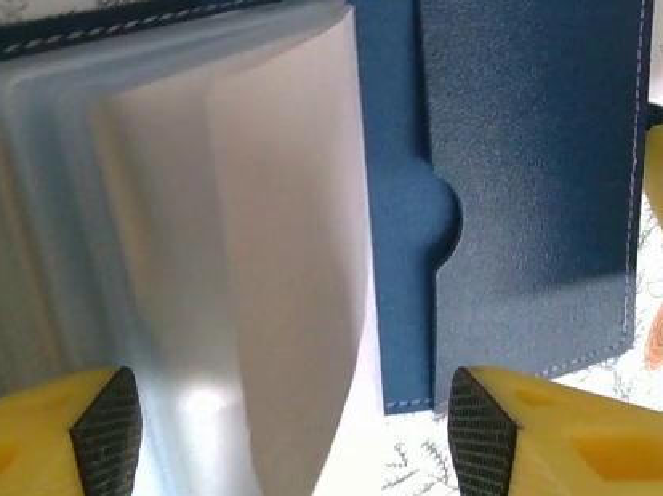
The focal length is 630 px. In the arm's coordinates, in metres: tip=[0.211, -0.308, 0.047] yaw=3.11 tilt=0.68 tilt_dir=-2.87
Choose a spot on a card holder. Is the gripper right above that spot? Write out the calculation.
Card holder: pixel (505, 58)
Going straight down, the gripper lands at: (258, 366)
Error right in the picture ≈ 0.061 m
Error up in the picture ≈ 0.046 m
Picture right, in the arm's axes = (cos(yaw), sin(yaw)) = (cos(3.11), sin(3.11)) = (-1.000, 0.032)
Picture up, in the arm's axes = (-sin(yaw), cos(yaw)) = (-0.032, -1.000)
Move = error right × picture right + error up × picture up = 0.061 × (-1.000, 0.032) + 0.046 × (-0.032, -1.000) = (-0.062, -0.044) m
Goal = tip + move = (0.211, -0.308) + (-0.062, -0.044) = (0.149, -0.352) m
Length of the move = √((-0.062)² + (-0.044)²) = 0.076 m
Lined up (within 0.02 m)? 0.076 ≥ 0.02, so no
